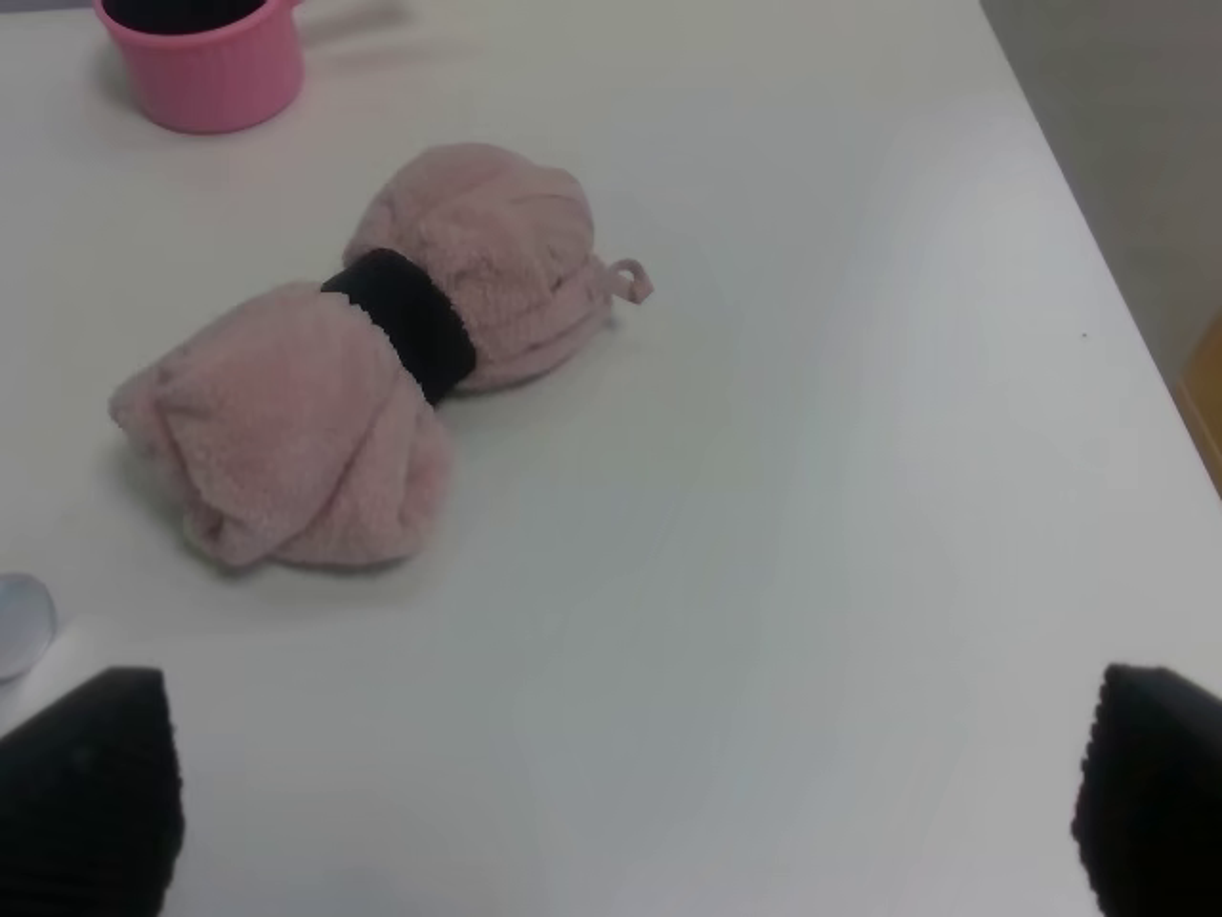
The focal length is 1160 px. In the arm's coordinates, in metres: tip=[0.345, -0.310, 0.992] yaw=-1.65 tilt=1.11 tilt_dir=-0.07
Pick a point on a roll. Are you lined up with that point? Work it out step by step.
Roll: pixel (371, 352)
Going straight down, the gripper lands: below the picture
Gap right in the picture ~ -0.079 m
Gap up in the picture ~ 0.230 m
Picture right, in the arm's axes = (cos(yaw), sin(yaw)) = (cos(-1.65), sin(-1.65)) = (-0.079, -0.997)
Picture up, in the arm's axes = (-sin(yaw), cos(yaw)) = (0.997, -0.079)
Move = gap right * picture right + gap up * picture up = -0.079 * (-0.079, -0.997) + 0.230 * (0.997, -0.079) = (0.236, 0.061) m
New position = tip + move = (0.345, -0.310) + (0.236, 0.061) = (0.581, -0.249) m
Length of the move = sqrt(0.236**2 + 0.061**2) = 0.244 m
Lined up (within 0.02 m)? 0.244 >= 0.02, so no
